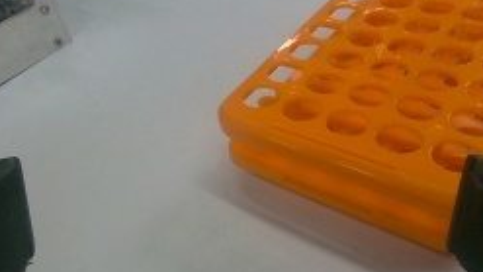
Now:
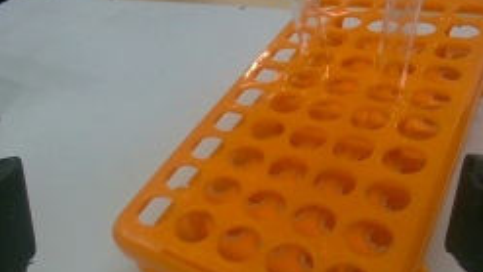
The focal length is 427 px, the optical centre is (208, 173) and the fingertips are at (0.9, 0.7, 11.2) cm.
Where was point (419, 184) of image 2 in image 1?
out of view
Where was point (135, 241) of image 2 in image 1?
[242, 120]
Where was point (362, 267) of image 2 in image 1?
[470, 143]
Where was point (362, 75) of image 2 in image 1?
out of view
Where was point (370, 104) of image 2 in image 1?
[468, 22]
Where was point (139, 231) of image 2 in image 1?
[246, 112]
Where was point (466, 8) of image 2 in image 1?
out of view
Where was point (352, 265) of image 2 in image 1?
[460, 142]
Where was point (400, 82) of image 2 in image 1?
out of view
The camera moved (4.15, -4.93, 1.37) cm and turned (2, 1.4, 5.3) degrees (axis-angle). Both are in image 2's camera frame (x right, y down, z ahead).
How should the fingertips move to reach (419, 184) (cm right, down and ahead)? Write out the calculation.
In image 1: out of view, so can't triangulate
Estimated depth: about 17.3 cm
Right of the camera = (x - centre x) * depth / focal length = (419 - 208) * 17.3 / 427 = 8.5 cm
Down from the camera = (y - centre y) * depth / focal length = (184 - 173) * 17.3 / 427 = 0.4 cm
Offset = (right, down, depth) - fingertips = (8.5, 0.4, 17.3) - (0.9, 0.7, 11.2) = (7.6, -0.3, 6.1) cm
Between the fingers? no
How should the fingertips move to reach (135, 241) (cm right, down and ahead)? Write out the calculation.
In image 1: (242, 120)
Lens distortion: small
With the camera's turn undone = (242, 120) rotated by (-2, -1.4, -5.3) degrees = (227, 133)
Parallax in y = 133 - 241 = -108 px
Pixels from centre = 133 - 173 = -40 px
Depth = (focal length * move down - pixels from centre * move ahead) / parallax = (427 * (-4.93) - (-40) * 1.37) / (-108) = (-2105.11 - (-54.8)) / (-108) = -2050.31 / (-108) = 19.0 cm
Right of the camera = (x - centre x) * depth / focal length = (135 - 208) * 19.0 / 427 = -3.2 cm
Down from the camera = (y - centre y) * depth / focal length = (241 - 173) * 19.0 / 427 = 3.0 cm
Offset = (right, down, depth) - fingertips = (-3.2, 3.0, 19.0) - (0.9, 0.7, 11.2) = (-4.1, 2.3, 7.8) cm
Between the fingers? no
